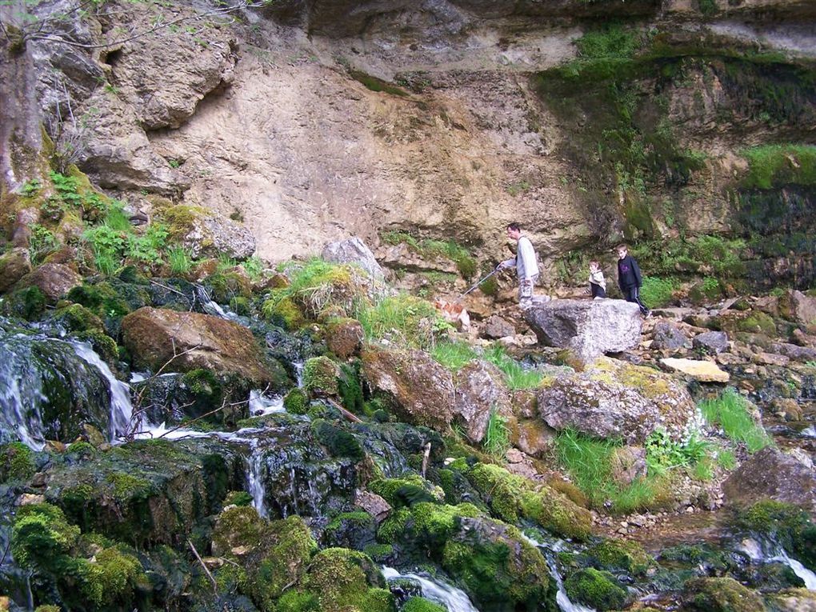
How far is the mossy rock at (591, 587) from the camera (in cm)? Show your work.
Opposite edges: (565, 576), (627, 603)
Real size ~ 39.3 cm
Size in the image = sqrt((627 - 565)**2 + (603 - 576)**2) = 68 px
Focal length ~ 730 px
Depth = focal length * real size / size in the image = 730 * 39.3 / 68 = 421.9 cm
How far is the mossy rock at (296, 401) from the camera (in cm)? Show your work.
Opposite edges: (296, 387), (296, 414)
Real size ~ 20.9 cm
Size in the image = 414 - 387 = 27 px
Depth = focal length * real size / size in the image = 730 * 20.9 / 27 = 565.1 cm
